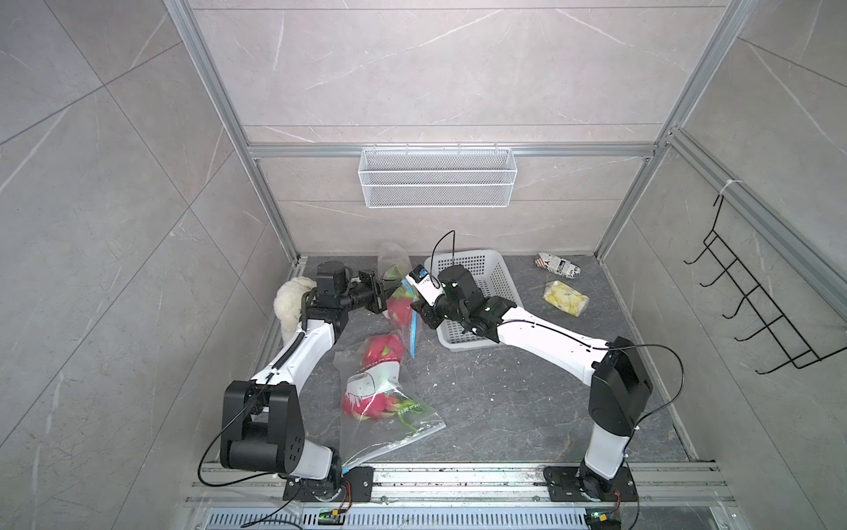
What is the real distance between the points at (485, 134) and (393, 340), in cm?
64.3
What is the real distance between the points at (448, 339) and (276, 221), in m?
0.716
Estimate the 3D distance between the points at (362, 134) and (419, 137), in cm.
16.2
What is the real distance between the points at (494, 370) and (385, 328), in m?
0.360
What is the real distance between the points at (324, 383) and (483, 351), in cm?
47.1
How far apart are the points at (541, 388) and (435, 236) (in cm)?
62.6
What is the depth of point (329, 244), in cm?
123.6
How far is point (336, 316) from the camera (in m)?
0.641
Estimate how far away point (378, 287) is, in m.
0.750
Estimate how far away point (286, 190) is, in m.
1.060
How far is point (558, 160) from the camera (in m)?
0.980
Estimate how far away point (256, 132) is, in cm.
90.9
